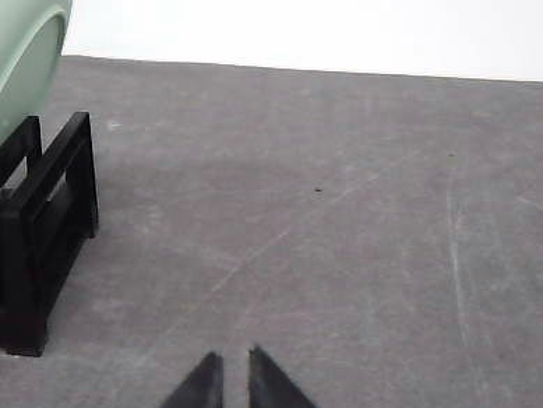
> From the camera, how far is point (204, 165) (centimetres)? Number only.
48.6
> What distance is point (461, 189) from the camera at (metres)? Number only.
0.482
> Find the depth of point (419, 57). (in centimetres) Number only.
71.7
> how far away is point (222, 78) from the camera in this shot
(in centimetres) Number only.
66.8
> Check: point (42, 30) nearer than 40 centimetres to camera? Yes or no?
yes
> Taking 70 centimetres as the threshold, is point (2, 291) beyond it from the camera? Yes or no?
no
